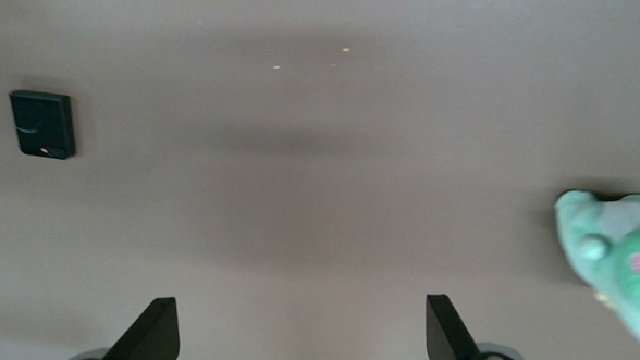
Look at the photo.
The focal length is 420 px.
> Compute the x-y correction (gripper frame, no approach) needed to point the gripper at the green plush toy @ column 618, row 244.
right by 26.5 centimeters, then down by 4.5 centimeters
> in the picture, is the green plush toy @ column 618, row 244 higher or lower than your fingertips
higher
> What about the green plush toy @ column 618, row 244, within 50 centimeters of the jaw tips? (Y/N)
Y
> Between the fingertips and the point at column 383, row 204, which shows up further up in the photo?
the point at column 383, row 204
